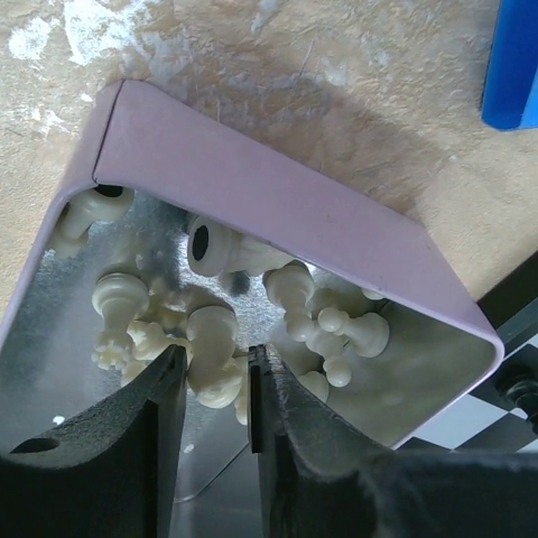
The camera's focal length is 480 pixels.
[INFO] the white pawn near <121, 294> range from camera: 15 cm
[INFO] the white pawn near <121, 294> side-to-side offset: 3 cm left
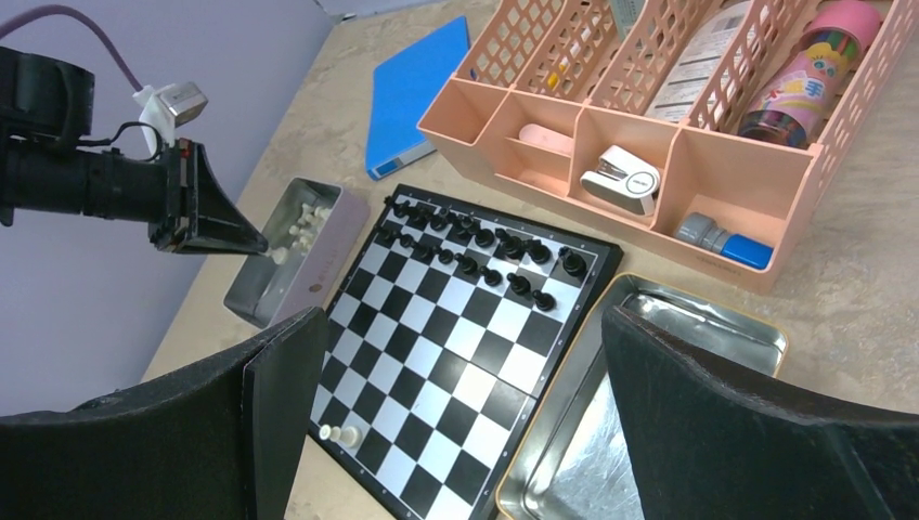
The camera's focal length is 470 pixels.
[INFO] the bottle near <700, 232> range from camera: 34 cm
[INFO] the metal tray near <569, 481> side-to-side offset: 8 cm right
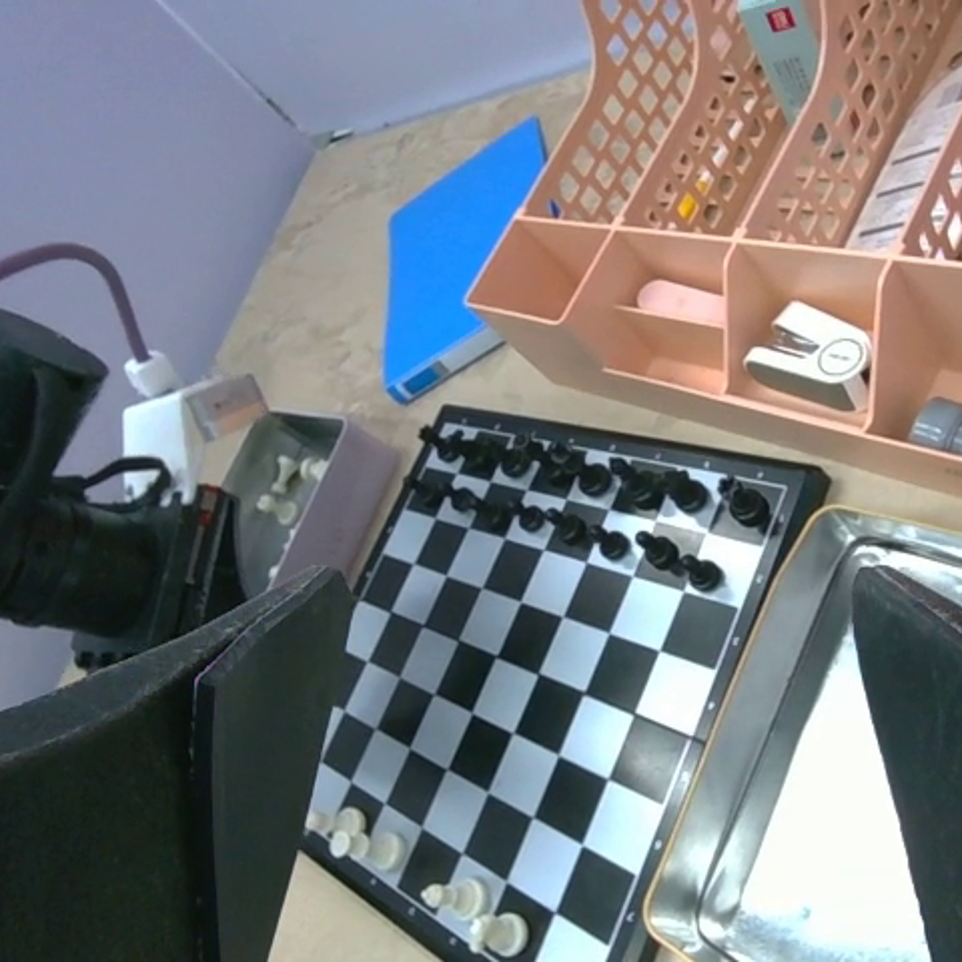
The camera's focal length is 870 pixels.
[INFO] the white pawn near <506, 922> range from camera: 40 cm
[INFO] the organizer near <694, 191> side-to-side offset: 6 cm right
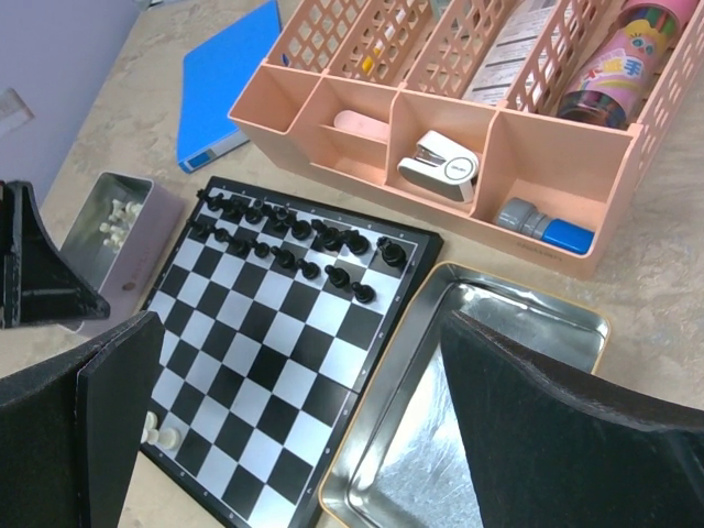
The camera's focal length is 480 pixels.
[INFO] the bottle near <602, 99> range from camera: 33 cm
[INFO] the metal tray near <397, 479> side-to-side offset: 7 cm right
